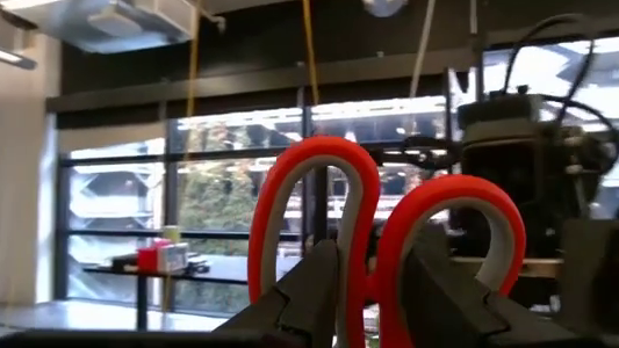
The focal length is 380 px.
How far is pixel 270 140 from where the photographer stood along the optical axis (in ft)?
11.716

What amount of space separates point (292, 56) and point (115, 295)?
3.021m

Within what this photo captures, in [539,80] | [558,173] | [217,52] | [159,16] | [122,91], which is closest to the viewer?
[558,173]

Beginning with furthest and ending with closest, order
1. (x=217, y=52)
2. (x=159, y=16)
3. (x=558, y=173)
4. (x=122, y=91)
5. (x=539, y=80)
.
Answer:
(x=122, y=91) → (x=217, y=52) → (x=159, y=16) → (x=539, y=80) → (x=558, y=173)

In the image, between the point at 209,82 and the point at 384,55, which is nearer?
the point at 384,55

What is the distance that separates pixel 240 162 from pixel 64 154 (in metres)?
2.154

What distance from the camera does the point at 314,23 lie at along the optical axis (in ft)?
11.242

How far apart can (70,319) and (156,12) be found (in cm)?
290.4

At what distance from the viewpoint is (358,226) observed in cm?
9.8

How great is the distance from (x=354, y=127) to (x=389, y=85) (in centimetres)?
46.8

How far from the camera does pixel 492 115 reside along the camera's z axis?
0.244m

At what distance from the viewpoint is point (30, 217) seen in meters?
4.062

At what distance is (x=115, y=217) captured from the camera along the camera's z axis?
4050 mm

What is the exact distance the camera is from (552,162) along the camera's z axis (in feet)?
0.703

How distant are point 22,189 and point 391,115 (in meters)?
3.794

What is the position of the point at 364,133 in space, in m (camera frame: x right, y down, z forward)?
(0.491, -0.354, 3.340)

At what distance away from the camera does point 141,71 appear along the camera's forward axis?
3972 millimetres

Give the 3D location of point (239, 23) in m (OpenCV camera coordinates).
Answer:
(-0.649, -1.416, 3.657)

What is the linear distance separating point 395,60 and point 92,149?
329.7cm

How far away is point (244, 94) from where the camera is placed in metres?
3.658

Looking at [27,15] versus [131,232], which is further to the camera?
[131,232]

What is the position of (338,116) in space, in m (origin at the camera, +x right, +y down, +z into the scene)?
(0.267, -0.514, 3.403)

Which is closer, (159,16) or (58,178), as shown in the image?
(159,16)
